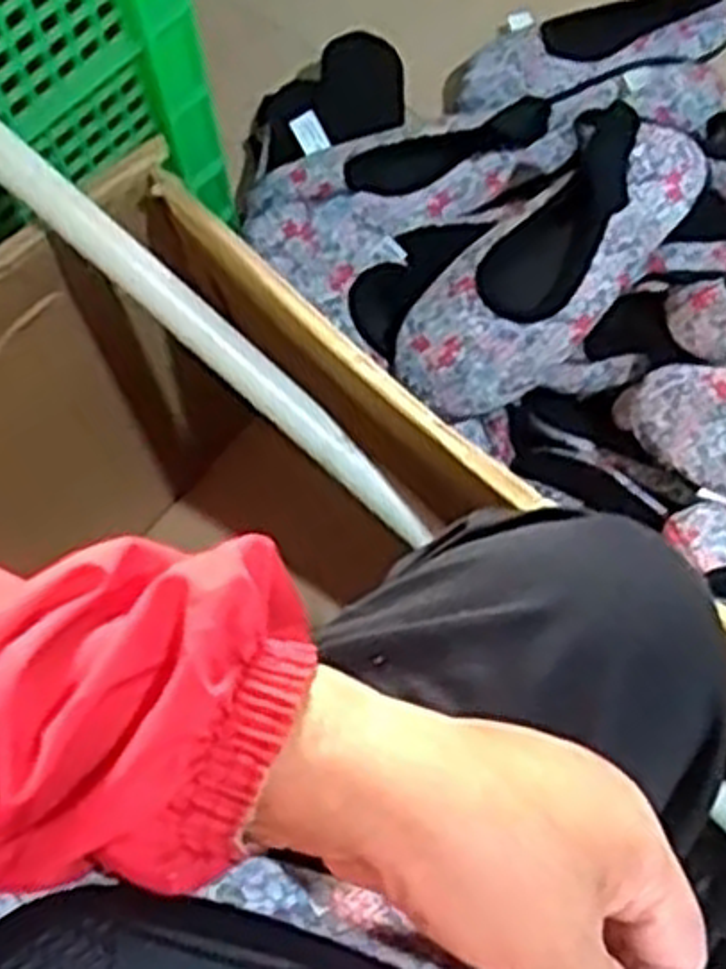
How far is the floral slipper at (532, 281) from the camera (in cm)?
81.6
